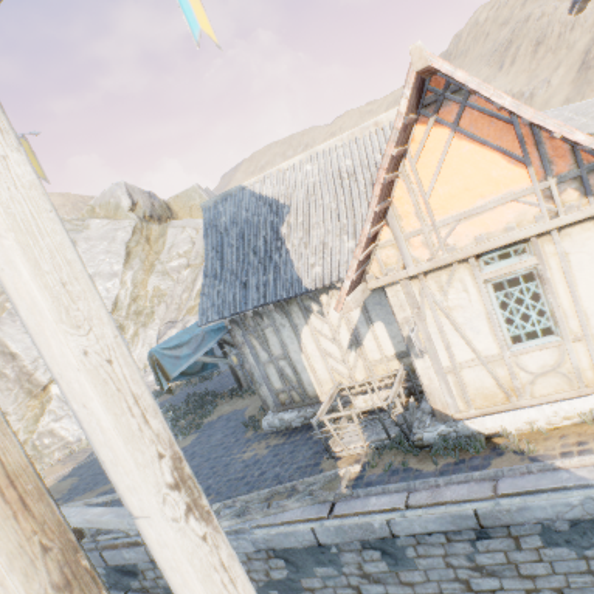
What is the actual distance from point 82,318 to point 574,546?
758 cm

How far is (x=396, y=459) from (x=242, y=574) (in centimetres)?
734

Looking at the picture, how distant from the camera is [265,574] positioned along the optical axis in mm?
9456

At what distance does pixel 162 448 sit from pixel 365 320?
9.60 metres

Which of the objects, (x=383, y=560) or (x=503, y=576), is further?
(x=383, y=560)

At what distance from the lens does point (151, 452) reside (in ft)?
7.93

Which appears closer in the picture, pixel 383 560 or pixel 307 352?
pixel 383 560

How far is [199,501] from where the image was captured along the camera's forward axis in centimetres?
254

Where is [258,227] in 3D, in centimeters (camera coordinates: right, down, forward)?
(-98, -184, 1339)

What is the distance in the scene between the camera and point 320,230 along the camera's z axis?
1224 cm

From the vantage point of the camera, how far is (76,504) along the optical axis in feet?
36.8

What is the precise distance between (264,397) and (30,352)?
23885 millimetres

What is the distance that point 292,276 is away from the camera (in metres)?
12.0

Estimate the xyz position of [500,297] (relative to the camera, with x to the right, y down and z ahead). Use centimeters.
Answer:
(342, 0, 808)

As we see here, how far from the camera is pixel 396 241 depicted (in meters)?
8.26

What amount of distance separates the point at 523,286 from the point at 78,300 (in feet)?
23.9

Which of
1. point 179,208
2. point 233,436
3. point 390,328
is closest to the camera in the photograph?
point 390,328

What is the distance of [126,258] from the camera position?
35.0m

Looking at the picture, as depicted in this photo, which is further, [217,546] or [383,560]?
[383,560]

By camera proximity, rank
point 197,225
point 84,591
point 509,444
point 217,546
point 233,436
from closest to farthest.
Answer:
1. point 84,591
2. point 217,546
3. point 509,444
4. point 233,436
5. point 197,225

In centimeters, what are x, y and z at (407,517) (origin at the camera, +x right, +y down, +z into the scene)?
(176, 350, 766)

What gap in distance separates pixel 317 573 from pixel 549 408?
5.12m

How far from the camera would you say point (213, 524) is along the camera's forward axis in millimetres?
2562
